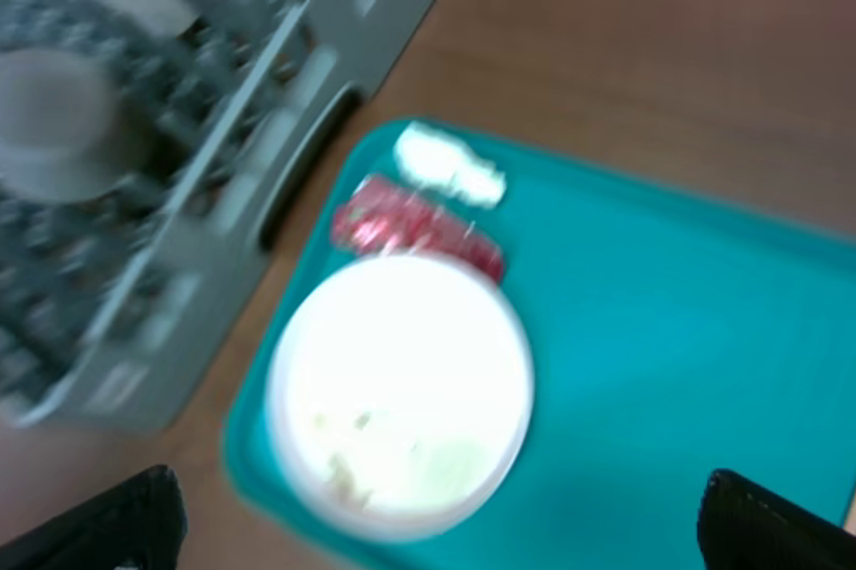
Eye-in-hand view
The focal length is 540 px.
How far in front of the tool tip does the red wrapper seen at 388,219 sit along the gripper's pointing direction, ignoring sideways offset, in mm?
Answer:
310 millimeters
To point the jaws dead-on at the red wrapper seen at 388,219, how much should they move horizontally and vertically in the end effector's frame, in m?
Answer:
0.038 meters to the left / 0.040 meters down
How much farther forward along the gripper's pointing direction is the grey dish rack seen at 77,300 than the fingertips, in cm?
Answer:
30.3 centimeters
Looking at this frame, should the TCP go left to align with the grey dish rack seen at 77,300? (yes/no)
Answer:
Yes
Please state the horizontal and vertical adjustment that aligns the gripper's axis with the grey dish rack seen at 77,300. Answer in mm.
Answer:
280 millimeters to the left / 102 millimeters down
